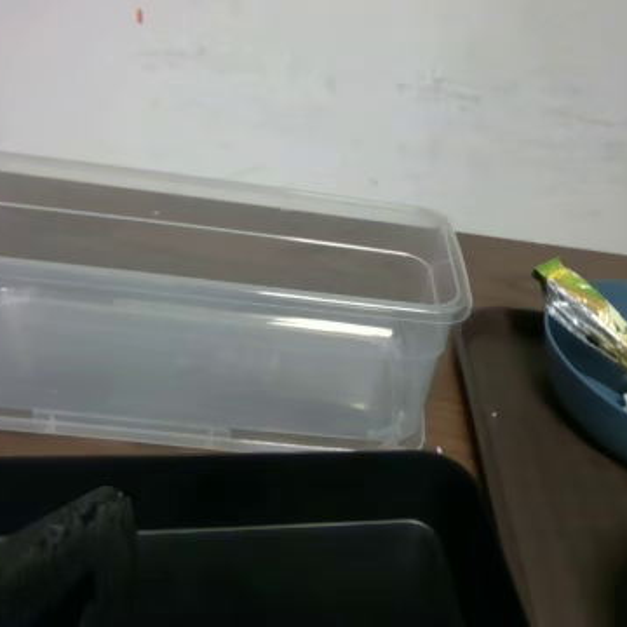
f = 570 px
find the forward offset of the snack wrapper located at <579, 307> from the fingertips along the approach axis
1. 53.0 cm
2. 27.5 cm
2
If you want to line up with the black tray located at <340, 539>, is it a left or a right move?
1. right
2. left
2
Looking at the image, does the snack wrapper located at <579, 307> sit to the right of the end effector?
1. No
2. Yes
2
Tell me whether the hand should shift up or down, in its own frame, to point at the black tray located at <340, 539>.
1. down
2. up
1
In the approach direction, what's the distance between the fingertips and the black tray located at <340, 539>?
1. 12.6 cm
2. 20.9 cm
1
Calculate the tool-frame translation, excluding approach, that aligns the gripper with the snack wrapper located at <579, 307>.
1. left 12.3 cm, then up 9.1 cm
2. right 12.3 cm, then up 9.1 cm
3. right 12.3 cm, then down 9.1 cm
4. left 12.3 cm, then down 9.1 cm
3
